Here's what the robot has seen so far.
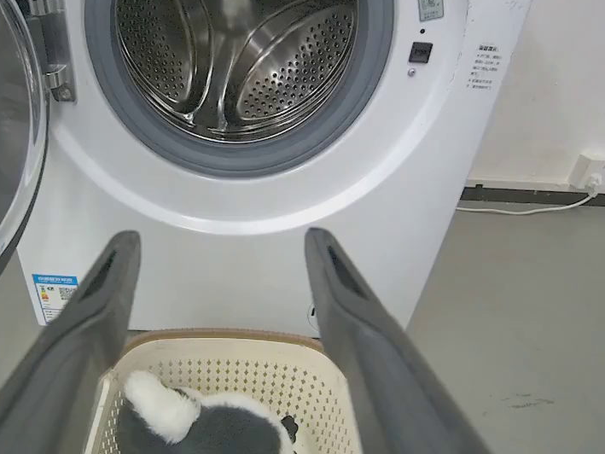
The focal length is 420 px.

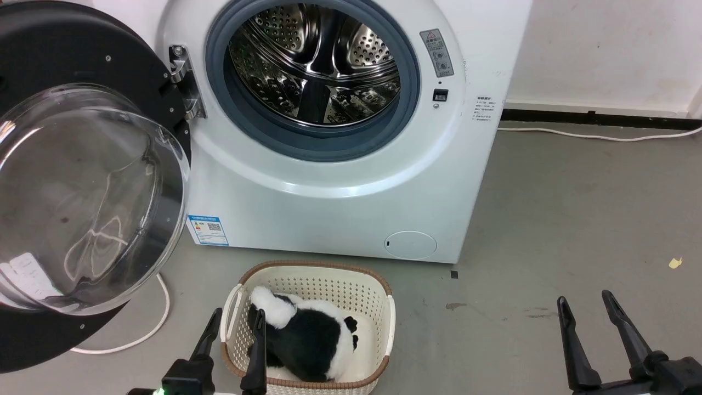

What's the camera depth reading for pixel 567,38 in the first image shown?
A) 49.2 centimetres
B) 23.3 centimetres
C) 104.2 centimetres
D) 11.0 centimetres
C
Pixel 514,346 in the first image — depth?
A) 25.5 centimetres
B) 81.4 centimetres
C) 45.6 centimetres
B
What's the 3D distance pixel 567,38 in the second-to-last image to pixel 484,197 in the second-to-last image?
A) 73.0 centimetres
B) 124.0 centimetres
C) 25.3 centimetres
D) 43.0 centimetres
D
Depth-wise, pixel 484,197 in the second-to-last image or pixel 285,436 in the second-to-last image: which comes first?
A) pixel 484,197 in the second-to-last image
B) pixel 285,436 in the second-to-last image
B
